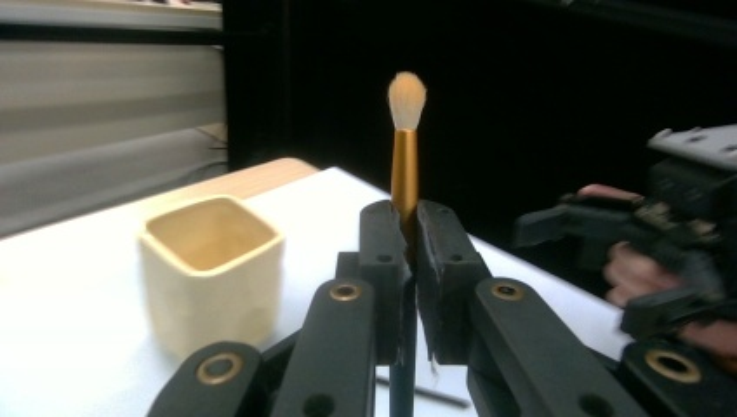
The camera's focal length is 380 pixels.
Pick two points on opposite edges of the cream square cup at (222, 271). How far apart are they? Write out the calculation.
Physical size ≈ 9.6 cm
Opposite edges: (145, 287), (280, 260)
Size in pixels = √((280 − 145)² + (287 − 260)²) = 138 px
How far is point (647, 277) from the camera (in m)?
0.269
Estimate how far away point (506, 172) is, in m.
0.949
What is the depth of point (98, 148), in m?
1.479
